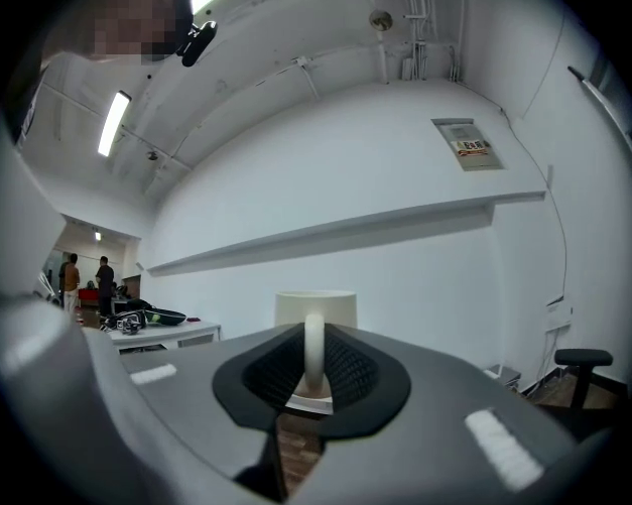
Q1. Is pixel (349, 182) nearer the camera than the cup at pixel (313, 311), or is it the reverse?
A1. The cup at pixel (313, 311).

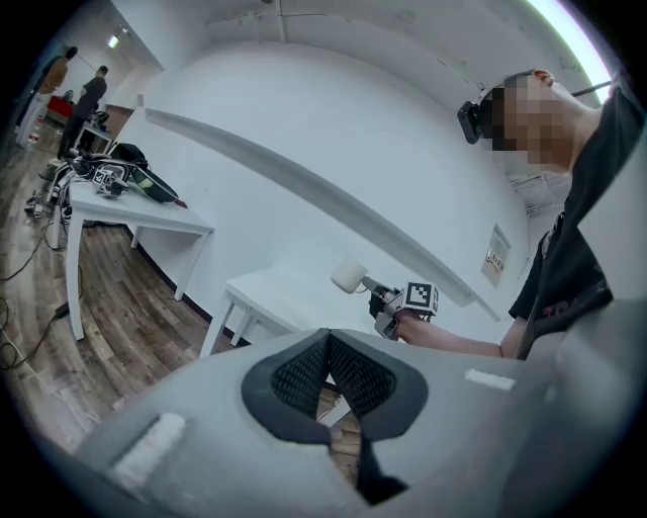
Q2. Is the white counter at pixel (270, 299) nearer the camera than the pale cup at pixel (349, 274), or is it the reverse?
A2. The pale cup.

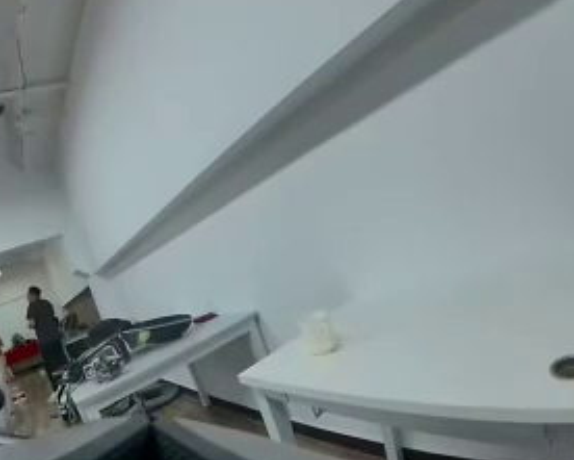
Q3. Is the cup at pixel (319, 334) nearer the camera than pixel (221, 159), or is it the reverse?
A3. The cup at pixel (319, 334).

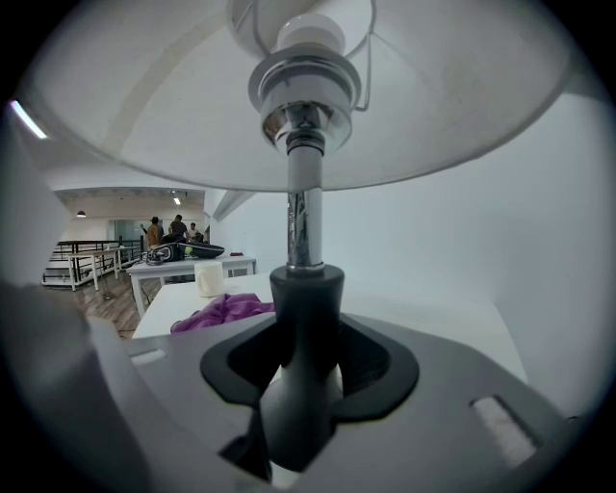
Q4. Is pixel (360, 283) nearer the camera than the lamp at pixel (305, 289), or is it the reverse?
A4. The lamp at pixel (305, 289).

